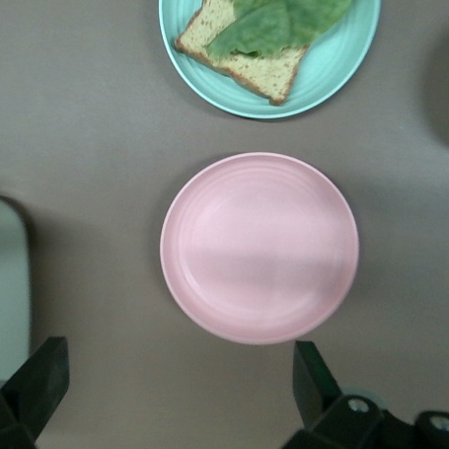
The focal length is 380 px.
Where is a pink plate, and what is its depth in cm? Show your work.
Pixel: (260, 236)
Edges: (161, 248), (357, 248)
Size in pixels = 357 − 161 = 196 px
True size ≈ 20.1 cm
Depth = focal length × true size / size in pixels = 380 × 20.1 / 196 = 39.0 cm
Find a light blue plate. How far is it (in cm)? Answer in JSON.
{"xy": [333, 59], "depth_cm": 36.2}
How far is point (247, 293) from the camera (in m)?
0.420
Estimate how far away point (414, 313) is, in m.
0.413
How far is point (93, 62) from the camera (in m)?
0.386
